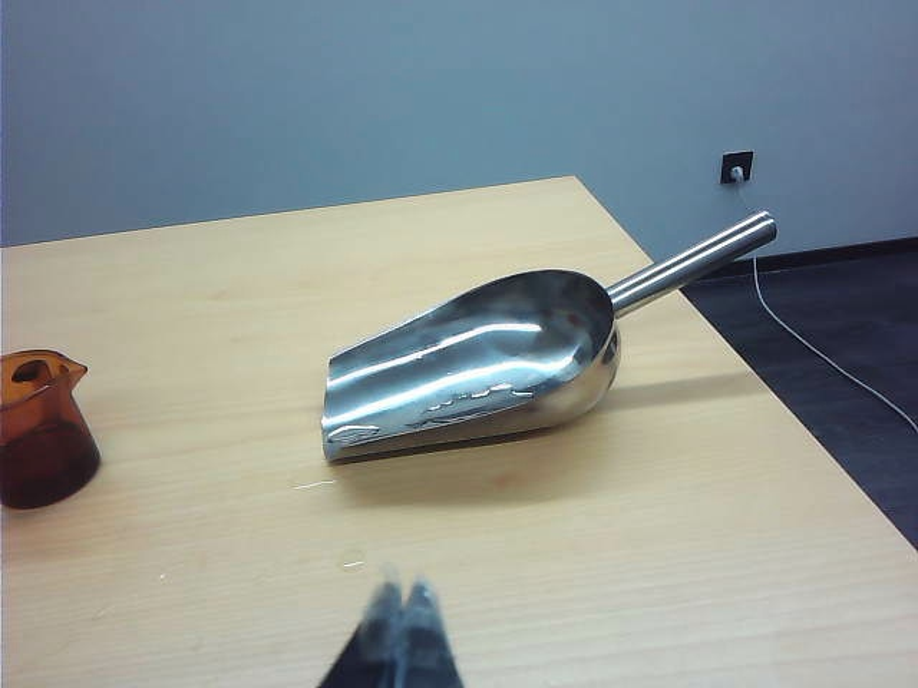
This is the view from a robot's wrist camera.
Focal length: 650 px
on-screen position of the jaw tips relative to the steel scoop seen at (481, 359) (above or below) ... below
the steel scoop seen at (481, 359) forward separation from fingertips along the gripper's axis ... 9.7 inches
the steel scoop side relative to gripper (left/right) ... right
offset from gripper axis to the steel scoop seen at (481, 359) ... right: 0.5 inches / down: 4.7 inches
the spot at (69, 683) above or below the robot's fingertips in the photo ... below
